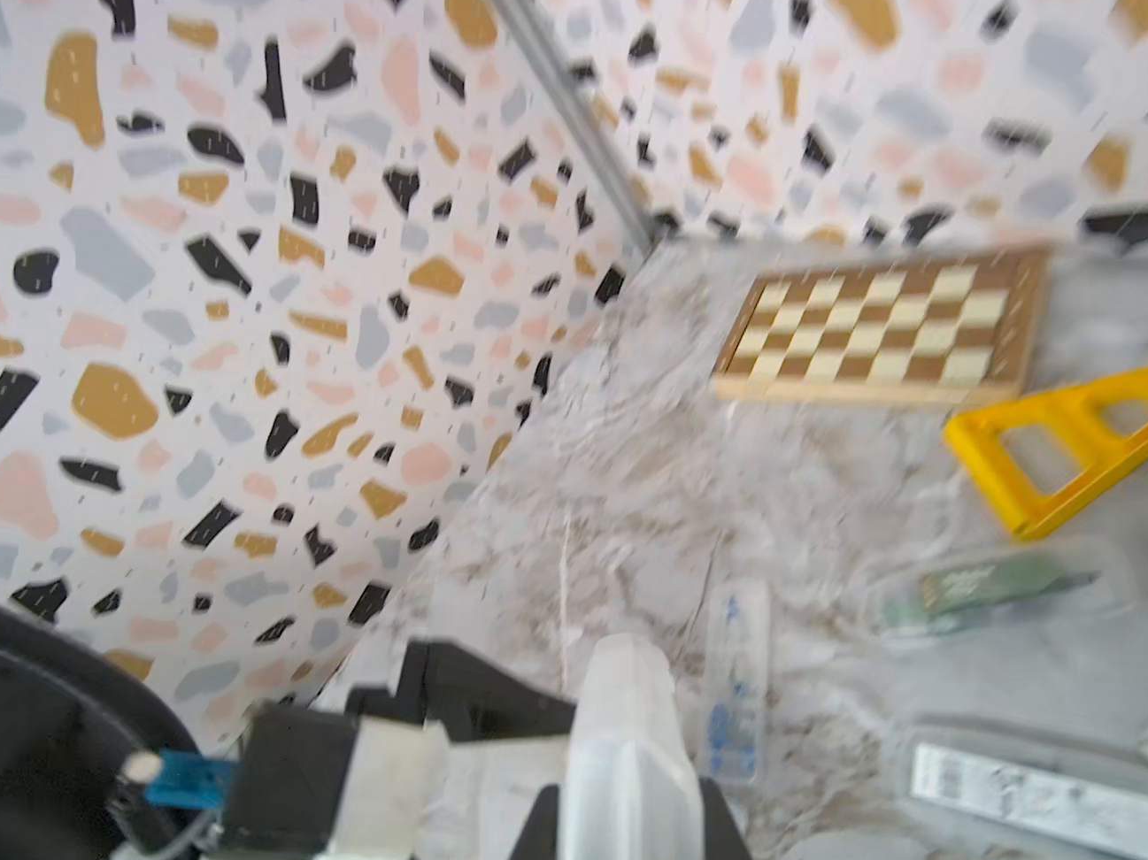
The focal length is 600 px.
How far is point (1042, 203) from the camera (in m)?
0.46
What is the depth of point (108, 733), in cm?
16.6
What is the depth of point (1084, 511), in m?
0.35
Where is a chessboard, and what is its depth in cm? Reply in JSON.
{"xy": [920, 332], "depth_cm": 44.6}
